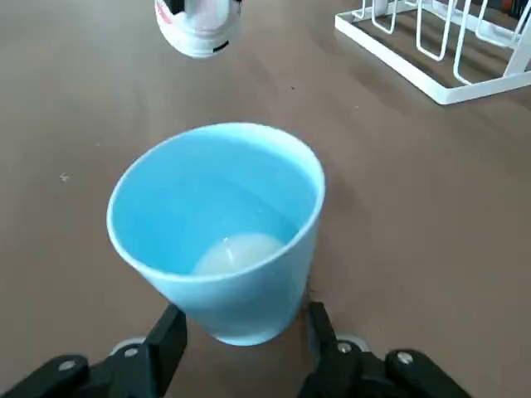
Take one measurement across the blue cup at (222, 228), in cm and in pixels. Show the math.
Real size ≈ 7.2 cm
Opposite edges: (166, 298), (297, 138)
Size in pixels = √((297 − 166)² + (298 − 138)²) = 207 px
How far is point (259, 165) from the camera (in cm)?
13.6
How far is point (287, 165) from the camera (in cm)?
12.7
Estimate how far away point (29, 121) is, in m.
0.335
